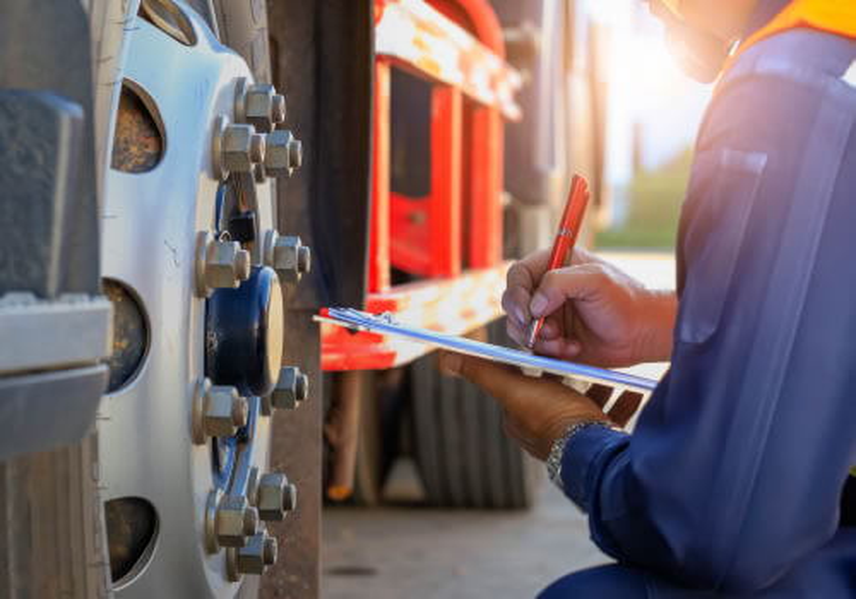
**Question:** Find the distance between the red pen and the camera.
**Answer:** about 164 cm

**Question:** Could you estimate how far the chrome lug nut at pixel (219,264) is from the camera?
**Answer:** about 129 cm

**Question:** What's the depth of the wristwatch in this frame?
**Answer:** about 145 cm

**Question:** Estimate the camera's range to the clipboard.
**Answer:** about 148 cm

